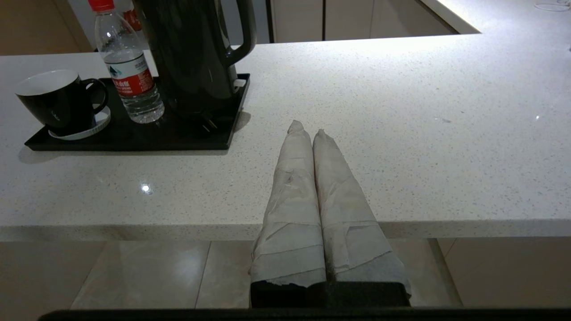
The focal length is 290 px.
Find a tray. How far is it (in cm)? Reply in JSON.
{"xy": [173, 134], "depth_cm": 49.5}
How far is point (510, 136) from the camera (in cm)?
44.2
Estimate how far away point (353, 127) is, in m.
0.481
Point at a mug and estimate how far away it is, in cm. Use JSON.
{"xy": [54, 94], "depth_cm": 43.0}
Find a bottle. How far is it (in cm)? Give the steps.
Position in the image: (119, 46)
Edges: (107, 67), (142, 51)
Span in pixels = √((142 - 107)² + (67 - 51)²) = 38 px
Real span ≈ 6.0 cm
Distance from the camera = focal length × real span / span in pixels = 290 × 6.0 / 38 = 45.8 cm
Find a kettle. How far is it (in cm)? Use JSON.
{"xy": [183, 25], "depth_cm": 41.9}
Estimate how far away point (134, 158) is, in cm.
45.8
